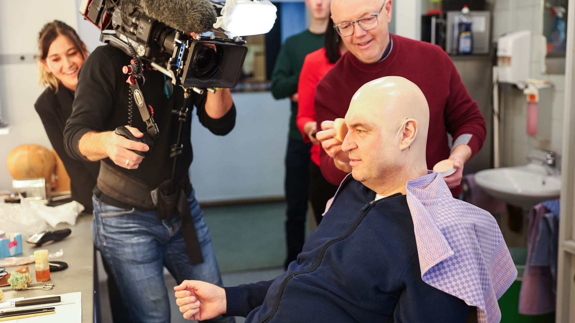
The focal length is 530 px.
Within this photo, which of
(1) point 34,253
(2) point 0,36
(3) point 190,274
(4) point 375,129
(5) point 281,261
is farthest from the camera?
(5) point 281,261

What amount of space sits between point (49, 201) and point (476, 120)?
1845 mm

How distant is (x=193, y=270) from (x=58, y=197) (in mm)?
929

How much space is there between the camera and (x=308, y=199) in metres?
3.52

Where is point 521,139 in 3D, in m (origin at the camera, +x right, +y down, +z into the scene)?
(1.47, -0.14, 3.31)

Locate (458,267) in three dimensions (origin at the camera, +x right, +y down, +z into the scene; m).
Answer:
(0.35, 0.22, 1.09)

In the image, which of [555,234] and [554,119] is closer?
[555,234]

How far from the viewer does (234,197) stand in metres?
5.32

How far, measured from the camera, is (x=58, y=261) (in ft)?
5.74

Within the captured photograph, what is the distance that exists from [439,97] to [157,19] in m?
0.91

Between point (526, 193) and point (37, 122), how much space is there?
236 centimetres

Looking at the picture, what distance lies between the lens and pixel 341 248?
49.9 inches

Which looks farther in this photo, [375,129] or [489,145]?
[489,145]

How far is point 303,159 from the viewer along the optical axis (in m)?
3.28

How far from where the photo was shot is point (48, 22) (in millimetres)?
2357

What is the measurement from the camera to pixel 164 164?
1.80 m

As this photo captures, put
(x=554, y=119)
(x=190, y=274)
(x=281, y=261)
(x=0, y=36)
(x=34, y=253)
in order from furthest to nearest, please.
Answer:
1. (x=281, y=261)
2. (x=554, y=119)
3. (x=0, y=36)
4. (x=190, y=274)
5. (x=34, y=253)

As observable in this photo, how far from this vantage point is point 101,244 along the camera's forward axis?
1.84 metres

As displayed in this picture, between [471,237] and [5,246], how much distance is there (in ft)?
4.94

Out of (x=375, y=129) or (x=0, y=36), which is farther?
(x=0, y=36)

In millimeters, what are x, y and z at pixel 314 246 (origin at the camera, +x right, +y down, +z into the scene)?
(71, 221, 1378)

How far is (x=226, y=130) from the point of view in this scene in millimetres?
1929

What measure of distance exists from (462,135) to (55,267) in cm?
139
